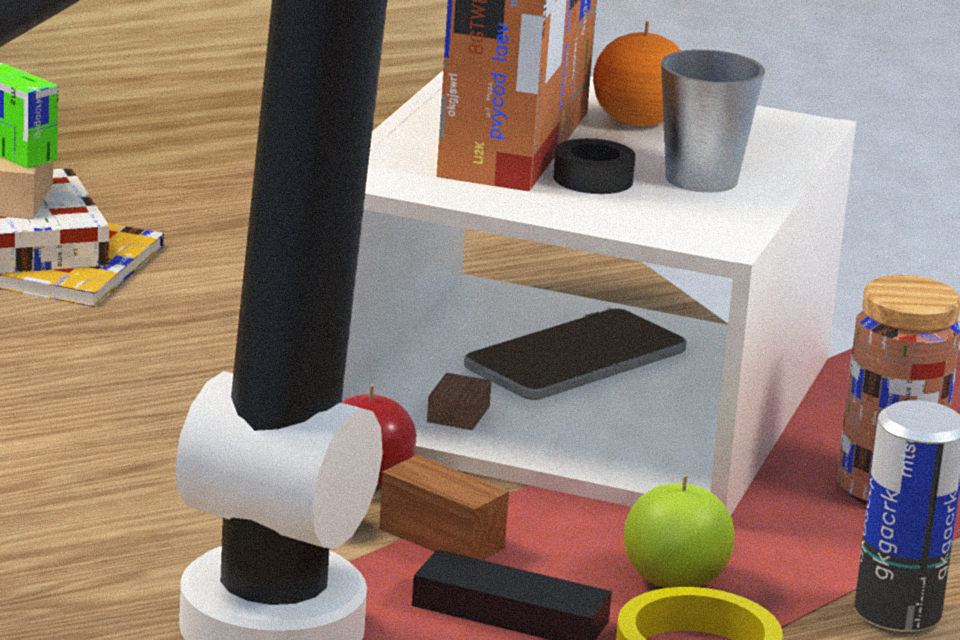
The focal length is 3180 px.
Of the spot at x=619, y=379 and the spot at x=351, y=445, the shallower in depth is the spot at x=351, y=445.
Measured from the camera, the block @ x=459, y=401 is 6.9 feet away.
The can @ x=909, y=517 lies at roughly 6.1 feet from the camera.
